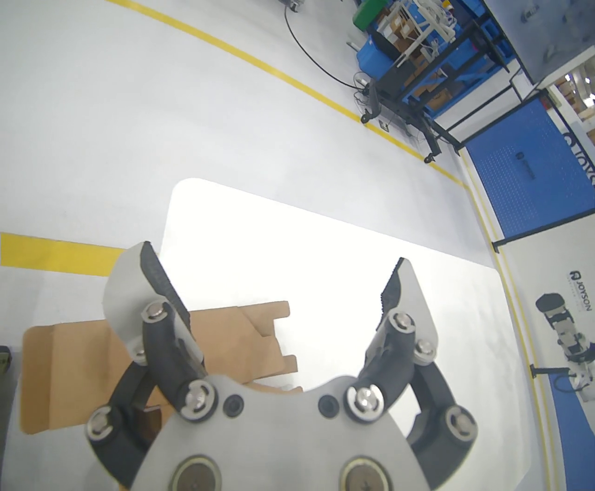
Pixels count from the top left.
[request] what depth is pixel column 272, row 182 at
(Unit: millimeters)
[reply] Estimated at 1192 millimeters.
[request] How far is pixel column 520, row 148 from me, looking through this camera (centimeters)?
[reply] Approximately 249.1 centimeters.
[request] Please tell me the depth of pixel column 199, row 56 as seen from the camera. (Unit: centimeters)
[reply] Looks like 123.0 centimeters.
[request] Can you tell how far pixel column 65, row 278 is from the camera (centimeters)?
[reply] About 64.0 centimeters.
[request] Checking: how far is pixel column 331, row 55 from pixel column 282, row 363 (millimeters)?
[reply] That's roughly 2846 millimeters.
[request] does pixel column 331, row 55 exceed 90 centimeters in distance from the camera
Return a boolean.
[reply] true
